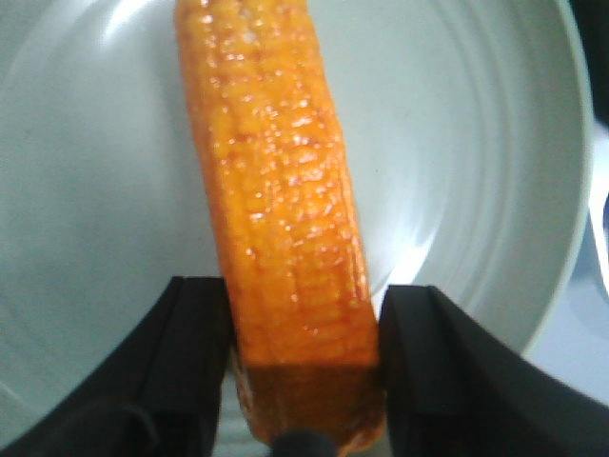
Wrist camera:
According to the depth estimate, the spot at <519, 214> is 5.6 in from the camera.
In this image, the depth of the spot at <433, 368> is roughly 3.4 in.
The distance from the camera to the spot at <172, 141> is 5.5 in.
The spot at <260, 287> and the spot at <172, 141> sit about 2.4 in from each other.
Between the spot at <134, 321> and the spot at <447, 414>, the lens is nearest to the spot at <447, 414>.
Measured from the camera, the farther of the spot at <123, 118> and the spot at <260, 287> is the spot at <123, 118>.
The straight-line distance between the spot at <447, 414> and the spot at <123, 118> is 4.5 in.
